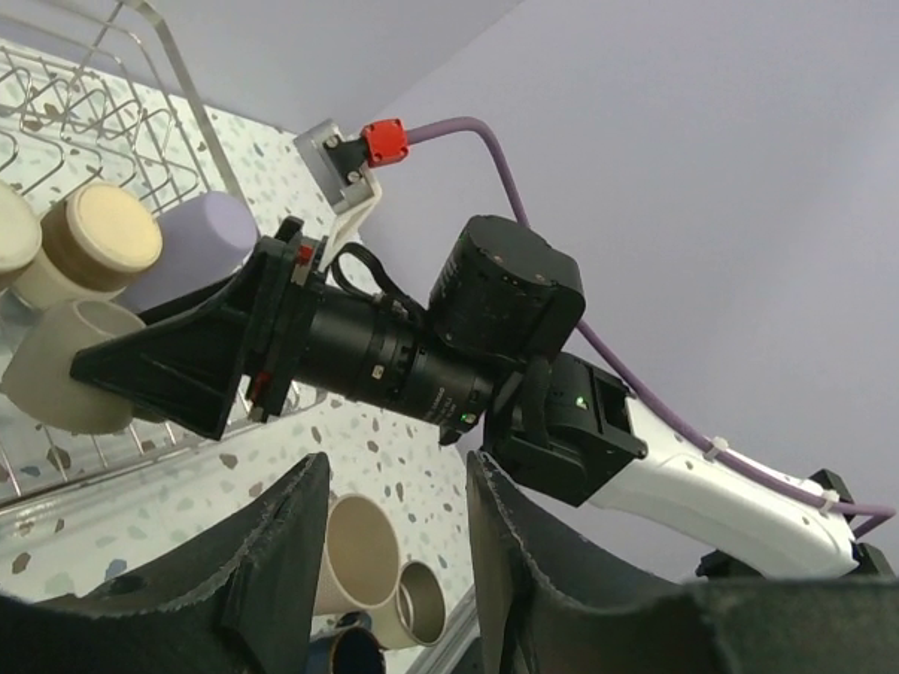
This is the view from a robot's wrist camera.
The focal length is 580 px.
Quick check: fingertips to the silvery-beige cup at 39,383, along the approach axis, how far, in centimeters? Still 10.8 centimeters.
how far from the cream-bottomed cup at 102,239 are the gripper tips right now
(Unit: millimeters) I estimate 326 millimeters.
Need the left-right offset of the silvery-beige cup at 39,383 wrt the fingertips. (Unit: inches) 7.5 inches left or so.
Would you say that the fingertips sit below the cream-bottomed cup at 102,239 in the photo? Yes.
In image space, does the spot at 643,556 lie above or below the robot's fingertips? The spot at 643,556 appears below the robot's fingertips in the image.
